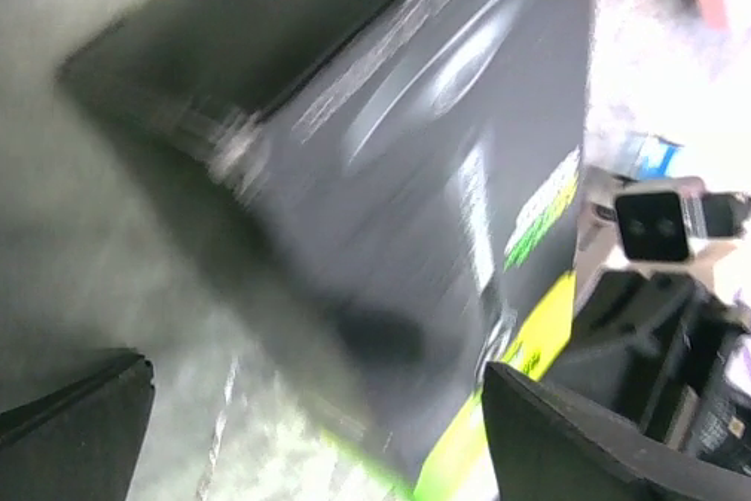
how far from the box @ (429, 195) are the gripper tips right now
No need to be exact. Answer in a sentence.
I'd put it at 6cm.
